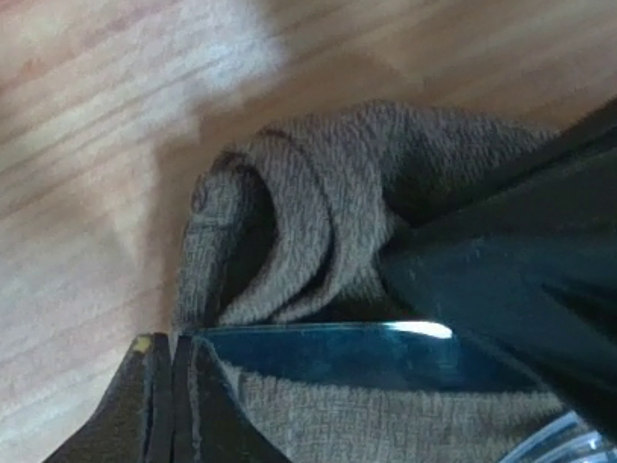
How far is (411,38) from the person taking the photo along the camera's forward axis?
0.536ft

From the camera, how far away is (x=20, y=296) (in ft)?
0.530

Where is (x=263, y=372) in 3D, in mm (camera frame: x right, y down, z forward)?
(-8, 24, 166)

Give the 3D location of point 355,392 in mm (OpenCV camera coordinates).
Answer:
(7, 28, 173)

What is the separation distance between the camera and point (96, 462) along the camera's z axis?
9.2 cm

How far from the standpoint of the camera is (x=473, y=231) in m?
0.140

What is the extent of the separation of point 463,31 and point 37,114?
7.1cm

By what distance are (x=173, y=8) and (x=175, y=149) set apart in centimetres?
2.3

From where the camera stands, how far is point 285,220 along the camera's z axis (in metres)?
0.150

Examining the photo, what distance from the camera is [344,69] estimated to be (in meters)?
0.162

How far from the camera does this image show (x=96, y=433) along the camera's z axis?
0.100 m

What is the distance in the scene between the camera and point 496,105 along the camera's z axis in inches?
6.87

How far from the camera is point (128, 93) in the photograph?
0.151 meters

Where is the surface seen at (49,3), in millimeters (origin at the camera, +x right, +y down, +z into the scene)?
(-39, -34, 141)

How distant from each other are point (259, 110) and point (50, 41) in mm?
36

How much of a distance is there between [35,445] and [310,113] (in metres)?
0.078
